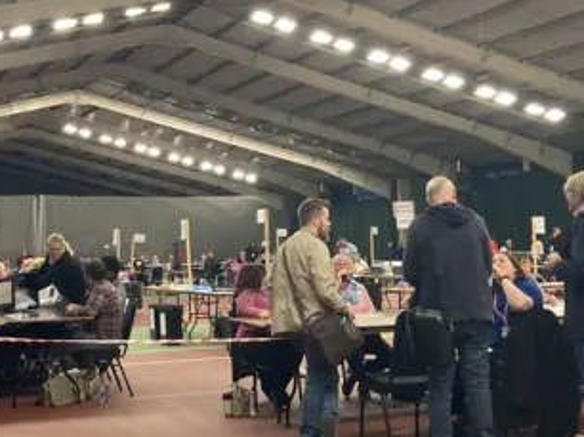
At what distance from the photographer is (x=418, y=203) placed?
3313cm

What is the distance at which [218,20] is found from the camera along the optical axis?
1950 centimetres

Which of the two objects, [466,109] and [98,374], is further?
[466,109]

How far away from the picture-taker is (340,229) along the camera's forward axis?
126 feet

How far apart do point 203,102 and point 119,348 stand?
18.4 meters

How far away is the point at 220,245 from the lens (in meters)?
36.5

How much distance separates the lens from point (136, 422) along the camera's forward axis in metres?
7.17

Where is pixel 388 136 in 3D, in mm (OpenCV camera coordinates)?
(2715, -2319, 28407)

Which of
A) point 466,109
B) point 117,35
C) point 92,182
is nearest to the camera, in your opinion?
point 117,35

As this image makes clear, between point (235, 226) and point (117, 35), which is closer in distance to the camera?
point (117, 35)

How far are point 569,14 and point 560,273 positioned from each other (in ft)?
39.8

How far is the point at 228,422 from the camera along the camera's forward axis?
7.09 metres

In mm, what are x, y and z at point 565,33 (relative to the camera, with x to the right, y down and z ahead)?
(4750, -3215, 17453)

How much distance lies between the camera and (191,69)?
23850 mm

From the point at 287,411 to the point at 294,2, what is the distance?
11.3m

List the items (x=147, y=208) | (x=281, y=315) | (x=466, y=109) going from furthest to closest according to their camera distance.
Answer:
(x=147, y=208) → (x=466, y=109) → (x=281, y=315)

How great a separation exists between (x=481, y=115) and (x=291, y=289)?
1943 cm

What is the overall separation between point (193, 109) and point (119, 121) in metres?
4.22

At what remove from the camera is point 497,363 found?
6.09 m

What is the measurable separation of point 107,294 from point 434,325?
12.3ft

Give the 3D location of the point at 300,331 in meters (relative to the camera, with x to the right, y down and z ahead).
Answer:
(0.05, 0.63, 5.73)

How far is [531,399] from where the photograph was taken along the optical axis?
601 cm

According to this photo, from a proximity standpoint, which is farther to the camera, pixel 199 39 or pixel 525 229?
pixel 525 229
